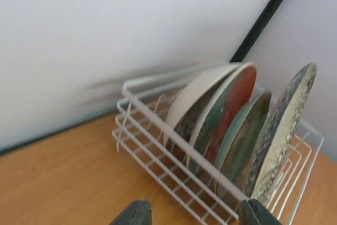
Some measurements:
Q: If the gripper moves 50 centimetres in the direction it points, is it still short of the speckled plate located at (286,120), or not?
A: No
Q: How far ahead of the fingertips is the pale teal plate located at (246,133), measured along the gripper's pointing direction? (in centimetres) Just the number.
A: 37.0
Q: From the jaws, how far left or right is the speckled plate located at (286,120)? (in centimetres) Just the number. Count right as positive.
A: 12.4
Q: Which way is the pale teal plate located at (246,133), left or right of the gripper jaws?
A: right
